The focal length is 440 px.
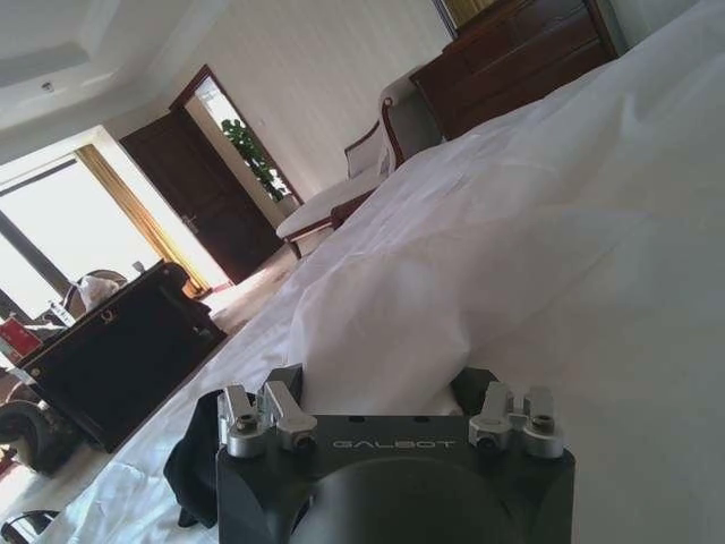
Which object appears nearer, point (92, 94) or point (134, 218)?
point (92, 94)

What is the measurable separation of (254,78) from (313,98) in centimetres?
67.2

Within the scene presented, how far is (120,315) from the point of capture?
340.3 cm

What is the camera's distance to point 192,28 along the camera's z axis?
427.2 cm

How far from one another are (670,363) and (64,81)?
475.7cm

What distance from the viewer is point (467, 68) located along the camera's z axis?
2.86 m

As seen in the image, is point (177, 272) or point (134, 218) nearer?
point (177, 272)

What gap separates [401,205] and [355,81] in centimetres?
292.1

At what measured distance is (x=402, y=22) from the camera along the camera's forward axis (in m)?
3.33

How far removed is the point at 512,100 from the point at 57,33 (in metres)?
3.39

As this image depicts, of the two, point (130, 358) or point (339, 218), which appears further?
point (130, 358)

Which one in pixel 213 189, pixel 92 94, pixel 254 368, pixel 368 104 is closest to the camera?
pixel 254 368

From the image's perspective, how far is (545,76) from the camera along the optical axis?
2.67 meters

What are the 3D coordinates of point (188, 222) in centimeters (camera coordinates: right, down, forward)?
(-189.2, -58.4, 494.7)

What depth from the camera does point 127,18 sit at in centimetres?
352.9

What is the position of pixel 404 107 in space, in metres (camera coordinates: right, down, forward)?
(0.330, -1.182, 3.121)

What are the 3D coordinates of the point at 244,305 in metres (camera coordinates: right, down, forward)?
(-1.071, 0.287, 4.178)

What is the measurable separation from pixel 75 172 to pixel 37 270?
1.20m

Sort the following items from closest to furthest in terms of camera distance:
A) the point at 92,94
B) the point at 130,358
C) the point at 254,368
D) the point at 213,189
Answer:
the point at 254,368, the point at 130,358, the point at 92,94, the point at 213,189

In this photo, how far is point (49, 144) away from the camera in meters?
4.27

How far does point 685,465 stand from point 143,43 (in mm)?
4987

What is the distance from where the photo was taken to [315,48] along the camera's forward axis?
3.80 m

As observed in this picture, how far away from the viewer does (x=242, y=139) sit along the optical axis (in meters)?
5.17
